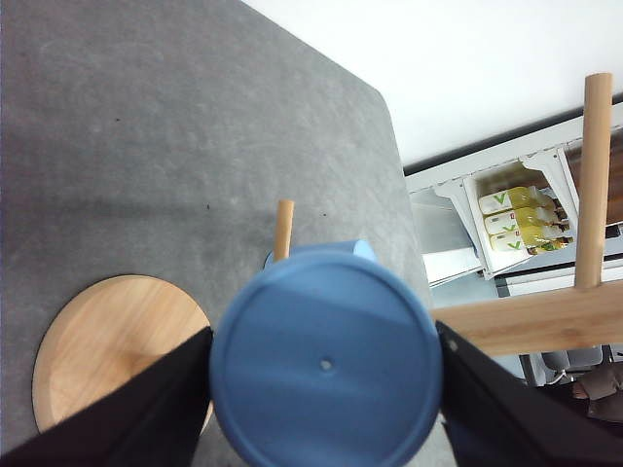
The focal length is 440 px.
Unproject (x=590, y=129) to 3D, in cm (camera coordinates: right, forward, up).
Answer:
(10.7, 17.8, 4.1)

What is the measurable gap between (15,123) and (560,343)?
363mm

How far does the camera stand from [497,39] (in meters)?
0.85

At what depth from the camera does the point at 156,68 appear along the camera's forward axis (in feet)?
1.44

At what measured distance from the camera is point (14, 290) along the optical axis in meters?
0.29

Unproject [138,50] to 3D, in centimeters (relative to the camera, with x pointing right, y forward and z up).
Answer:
(-17.7, 42.4, 17.5)

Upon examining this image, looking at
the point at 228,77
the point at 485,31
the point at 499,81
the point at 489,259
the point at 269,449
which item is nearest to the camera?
the point at 269,449

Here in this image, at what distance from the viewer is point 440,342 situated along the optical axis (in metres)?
0.12

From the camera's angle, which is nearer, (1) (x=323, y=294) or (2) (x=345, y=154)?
(1) (x=323, y=294)

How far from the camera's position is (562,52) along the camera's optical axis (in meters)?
0.96

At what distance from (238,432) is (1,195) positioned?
0.927ft

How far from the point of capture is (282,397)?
0.10m

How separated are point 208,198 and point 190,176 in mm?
29

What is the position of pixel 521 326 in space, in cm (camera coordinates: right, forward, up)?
(8.4, 19.0, -4.0)

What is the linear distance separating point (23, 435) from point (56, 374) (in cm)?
3.9

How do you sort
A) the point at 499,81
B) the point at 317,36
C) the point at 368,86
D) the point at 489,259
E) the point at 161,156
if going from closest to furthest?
the point at 161,156 → the point at 317,36 → the point at 368,86 → the point at 499,81 → the point at 489,259

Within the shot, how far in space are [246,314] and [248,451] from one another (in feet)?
0.10

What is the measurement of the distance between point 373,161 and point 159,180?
50.5 cm

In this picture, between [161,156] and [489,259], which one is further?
[489,259]

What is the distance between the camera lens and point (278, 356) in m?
0.11

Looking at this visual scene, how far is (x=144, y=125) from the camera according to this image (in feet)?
1.34

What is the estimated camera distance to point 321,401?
0.10m

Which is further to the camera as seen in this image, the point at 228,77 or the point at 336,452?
the point at 228,77
